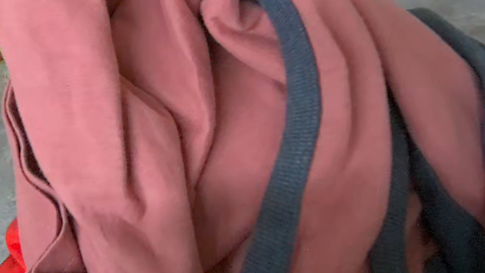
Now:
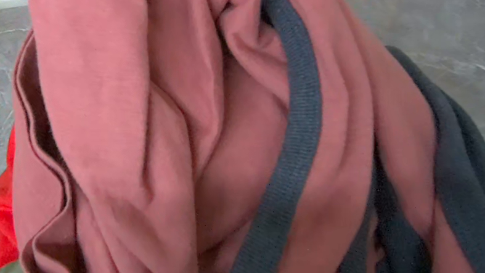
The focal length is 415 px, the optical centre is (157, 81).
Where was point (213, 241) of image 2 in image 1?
[223, 251]
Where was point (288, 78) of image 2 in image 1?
[282, 57]
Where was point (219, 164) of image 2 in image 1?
[219, 164]
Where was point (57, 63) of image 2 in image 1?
[25, 79]
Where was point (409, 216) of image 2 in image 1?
[456, 197]
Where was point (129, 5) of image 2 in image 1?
[84, 5]
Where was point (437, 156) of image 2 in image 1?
[480, 118]
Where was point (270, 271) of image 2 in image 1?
out of view
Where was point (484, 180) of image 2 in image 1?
out of view
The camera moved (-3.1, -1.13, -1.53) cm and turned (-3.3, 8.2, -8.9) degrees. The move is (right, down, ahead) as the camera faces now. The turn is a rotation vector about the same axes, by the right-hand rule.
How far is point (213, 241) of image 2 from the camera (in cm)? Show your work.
In image 1: (223, 251)
Lens distortion: small, but non-square pixels can throw off triangulation
Depth by eye: about 17.8 cm
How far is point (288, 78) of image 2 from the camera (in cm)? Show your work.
In image 1: (282, 57)
Lens distortion: small
With the camera's turn undone = (282, 57) rotated by (3.3, -8.2, 8.9) degrees = (224, 49)
Disparity in x = 224 - 288 = -64 px
Pixels from centre = 224 - 157 = 67 px
Depth = (focal length * move right - pixels from centre * move ahead) / disparity = (415 * (-3.1) - 67 * (-1.53)) / (-64) = (-1286.5 - (-102.51)) / (-64) = -1183.99 / (-64) = 18.5 cm
